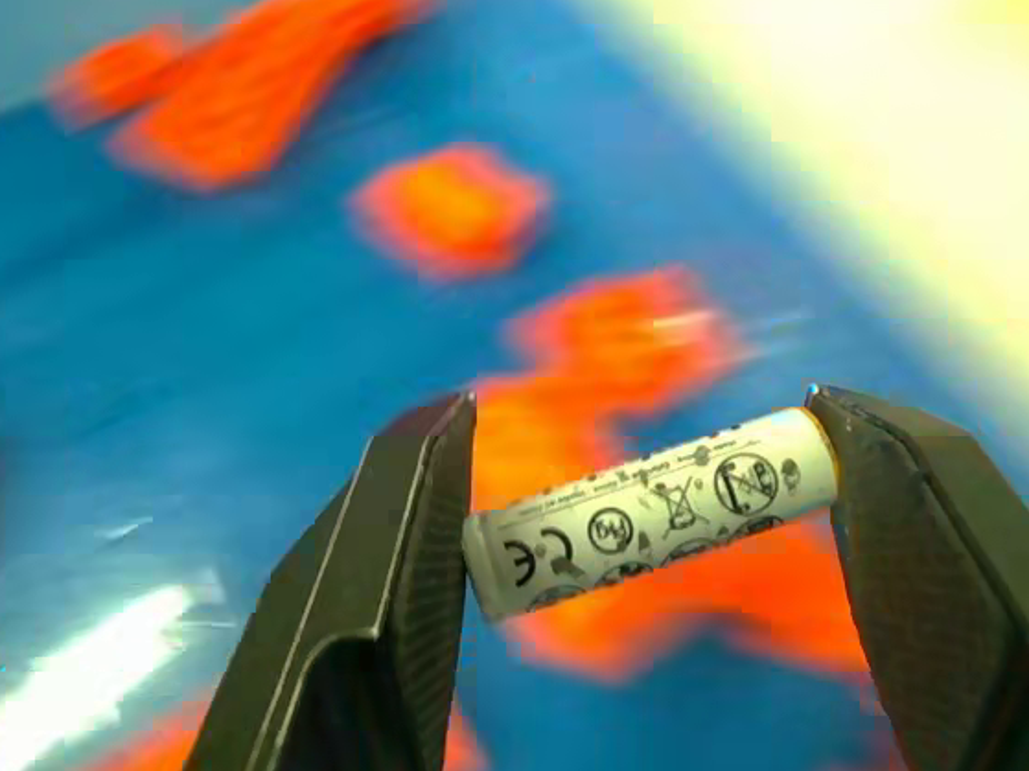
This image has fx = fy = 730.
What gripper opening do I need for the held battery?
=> 1.3 centimetres
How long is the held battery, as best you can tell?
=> 4.7 centimetres
